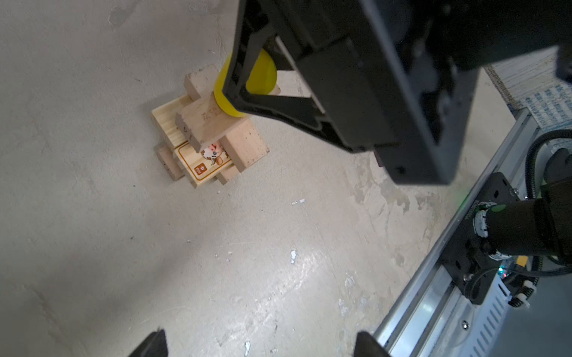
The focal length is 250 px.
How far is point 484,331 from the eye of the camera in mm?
331

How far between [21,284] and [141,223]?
7.8cm

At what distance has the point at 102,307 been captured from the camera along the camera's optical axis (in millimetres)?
164

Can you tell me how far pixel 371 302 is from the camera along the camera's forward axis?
0.881 feet

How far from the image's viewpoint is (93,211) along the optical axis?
0.173m

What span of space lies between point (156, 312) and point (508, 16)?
0.225m

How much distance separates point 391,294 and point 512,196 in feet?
0.921

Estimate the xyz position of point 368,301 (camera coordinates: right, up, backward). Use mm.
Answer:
(83, -118, -267)

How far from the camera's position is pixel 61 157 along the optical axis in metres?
0.171

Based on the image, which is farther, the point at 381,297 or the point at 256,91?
the point at 381,297

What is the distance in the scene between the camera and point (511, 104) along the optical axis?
532mm

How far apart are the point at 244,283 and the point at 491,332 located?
32.5 centimetres

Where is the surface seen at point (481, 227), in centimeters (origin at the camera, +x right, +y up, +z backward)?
(24.8, -5.9, -35.0)

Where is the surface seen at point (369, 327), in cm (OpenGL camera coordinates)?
(8.1, -13.9, -26.1)

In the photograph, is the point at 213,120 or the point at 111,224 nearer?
the point at 213,120

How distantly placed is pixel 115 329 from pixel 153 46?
0.222m

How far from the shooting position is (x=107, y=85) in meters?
0.197

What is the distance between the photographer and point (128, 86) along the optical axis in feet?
0.670

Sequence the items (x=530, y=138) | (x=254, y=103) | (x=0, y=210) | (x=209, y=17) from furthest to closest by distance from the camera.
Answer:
(x=530, y=138) > (x=209, y=17) > (x=0, y=210) > (x=254, y=103)

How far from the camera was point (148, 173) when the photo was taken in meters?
0.196

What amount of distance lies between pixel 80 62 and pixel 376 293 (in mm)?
342

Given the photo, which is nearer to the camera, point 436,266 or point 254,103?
point 254,103

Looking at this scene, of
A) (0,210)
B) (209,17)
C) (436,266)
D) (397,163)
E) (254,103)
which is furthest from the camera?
(436,266)
